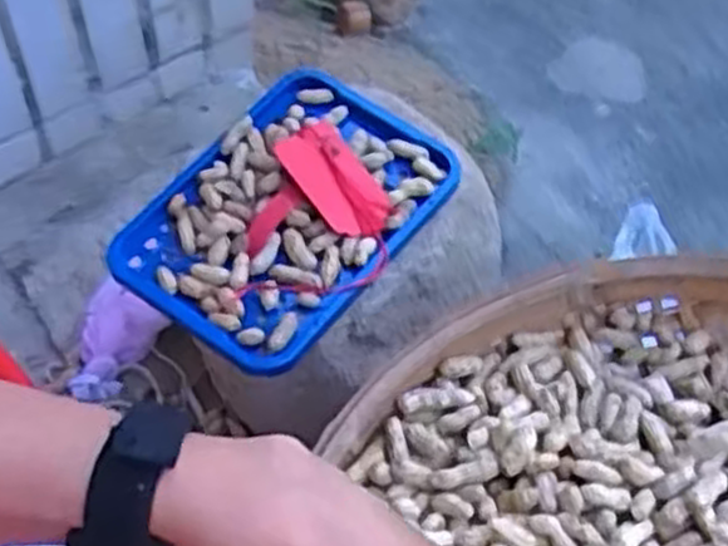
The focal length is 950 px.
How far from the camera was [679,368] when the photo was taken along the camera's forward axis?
657 millimetres

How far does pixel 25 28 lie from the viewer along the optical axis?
0.941m

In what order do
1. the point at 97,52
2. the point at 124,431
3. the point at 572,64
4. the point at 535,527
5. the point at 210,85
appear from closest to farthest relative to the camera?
the point at 124,431 → the point at 535,527 → the point at 97,52 → the point at 210,85 → the point at 572,64

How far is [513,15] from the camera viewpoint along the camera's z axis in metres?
1.297

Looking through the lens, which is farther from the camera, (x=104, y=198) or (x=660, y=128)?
(x=660, y=128)

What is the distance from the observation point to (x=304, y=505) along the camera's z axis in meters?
0.312

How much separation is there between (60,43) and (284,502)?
78.7cm

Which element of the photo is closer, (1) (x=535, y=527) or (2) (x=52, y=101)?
(1) (x=535, y=527)

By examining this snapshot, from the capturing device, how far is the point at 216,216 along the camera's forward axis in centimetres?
73.2

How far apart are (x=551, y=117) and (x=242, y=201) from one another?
59.8 centimetres

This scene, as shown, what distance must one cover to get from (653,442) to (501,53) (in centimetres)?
76.3

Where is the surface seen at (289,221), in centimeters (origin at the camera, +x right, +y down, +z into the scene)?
(-5.7, -3.9, 72.1)

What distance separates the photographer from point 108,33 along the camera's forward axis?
991mm

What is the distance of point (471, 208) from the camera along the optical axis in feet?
2.538

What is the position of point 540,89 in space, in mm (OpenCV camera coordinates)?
(229, -239, 1235)

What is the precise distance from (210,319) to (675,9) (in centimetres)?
97.8

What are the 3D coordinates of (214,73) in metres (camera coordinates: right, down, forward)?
(-0.177, -0.236, 1.108)

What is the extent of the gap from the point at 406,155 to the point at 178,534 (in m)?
0.505

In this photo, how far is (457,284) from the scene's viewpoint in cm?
77.0

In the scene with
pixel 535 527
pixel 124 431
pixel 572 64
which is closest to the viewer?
pixel 124 431

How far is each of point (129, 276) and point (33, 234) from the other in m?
0.327

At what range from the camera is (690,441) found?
616 millimetres

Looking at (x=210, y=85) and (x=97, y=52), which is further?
(x=210, y=85)
